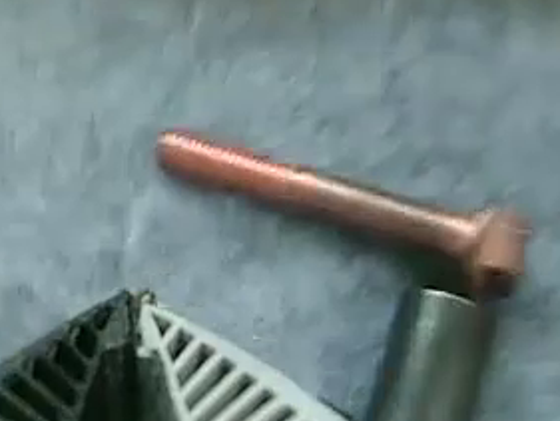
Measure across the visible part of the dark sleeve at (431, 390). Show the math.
Physical size ≈ 1.6 cm
Edge pixels: (377, 376), (475, 402)
Size in pixels = sqrt((475 - 377)^2 + (402 - 376)^2) = 101 px
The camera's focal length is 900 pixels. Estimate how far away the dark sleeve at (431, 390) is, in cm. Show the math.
Distance from the camera = focal length * physical size / size in pixels = 900 * 1.6 / 101 = 14.3 cm
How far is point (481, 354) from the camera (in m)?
0.153
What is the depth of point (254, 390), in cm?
10.6
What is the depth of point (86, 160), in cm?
19.4
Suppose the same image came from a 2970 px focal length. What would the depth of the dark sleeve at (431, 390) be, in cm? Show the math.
Distance from the camera = focal length * physical size / size in pixels = 2970 * 1.6 / 101 = 47.0 cm
